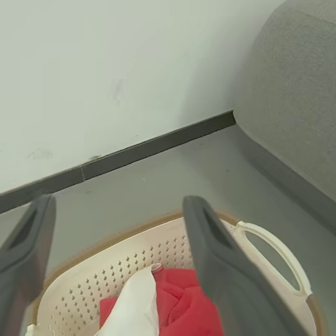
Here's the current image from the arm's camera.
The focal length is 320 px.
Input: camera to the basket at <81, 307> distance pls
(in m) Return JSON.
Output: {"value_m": 0.418}
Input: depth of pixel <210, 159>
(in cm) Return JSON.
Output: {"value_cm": 72.8}
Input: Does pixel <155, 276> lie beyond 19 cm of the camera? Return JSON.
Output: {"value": true}
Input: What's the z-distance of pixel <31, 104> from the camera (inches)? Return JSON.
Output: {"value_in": 20.1}
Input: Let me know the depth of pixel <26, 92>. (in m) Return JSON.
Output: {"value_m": 0.494}
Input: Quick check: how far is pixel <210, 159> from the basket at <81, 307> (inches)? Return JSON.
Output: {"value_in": 16.8}
